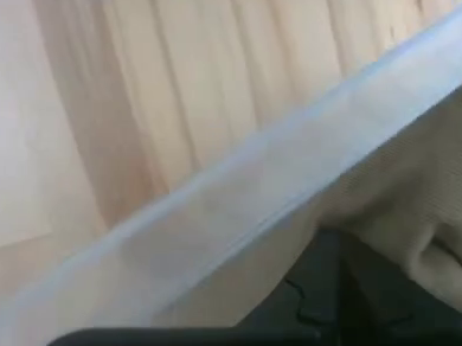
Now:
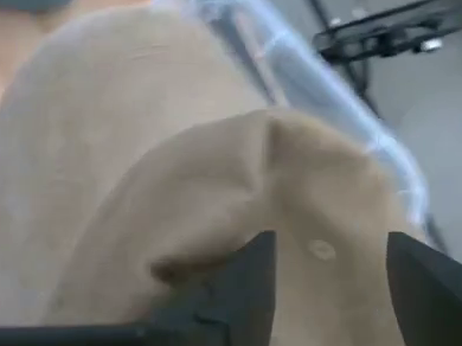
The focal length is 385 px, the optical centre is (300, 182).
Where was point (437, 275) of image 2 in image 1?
on the gripper
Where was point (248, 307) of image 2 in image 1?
on the gripper
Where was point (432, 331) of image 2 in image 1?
on the gripper
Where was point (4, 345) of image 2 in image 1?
on the gripper
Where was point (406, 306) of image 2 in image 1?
on the gripper
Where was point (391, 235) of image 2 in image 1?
on the gripper
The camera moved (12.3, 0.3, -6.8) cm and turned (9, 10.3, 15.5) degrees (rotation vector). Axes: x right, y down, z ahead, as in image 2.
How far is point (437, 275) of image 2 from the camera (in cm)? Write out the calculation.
In image 1: it moves with the camera, so can't triangulate
Depth ≈ 7.7 cm
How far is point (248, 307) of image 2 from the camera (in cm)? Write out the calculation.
In image 1: it moves with the camera, so can't triangulate
Depth ≈ 6.8 cm
